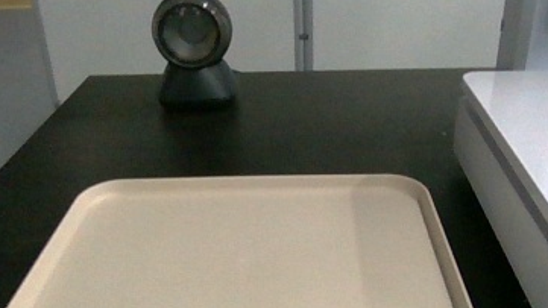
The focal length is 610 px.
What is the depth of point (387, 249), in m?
0.468
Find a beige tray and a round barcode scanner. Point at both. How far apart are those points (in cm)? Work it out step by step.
Beige tray: at (310, 264), depth ≈ 45.6 cm
Round barcode scanner: at (192, 22), depth ≈ 70.3 cm
Difference across the image ≈ 28.9 cm
Depth difference = 70.3 - 45.6 = 24.7 cm
Distance = sqrt(difference across the image^2 + depth difference^2) = sqrt(28.9^2 + 24.7^2) = 38.0 cm
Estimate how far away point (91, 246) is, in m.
0.485
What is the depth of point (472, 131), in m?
0.511
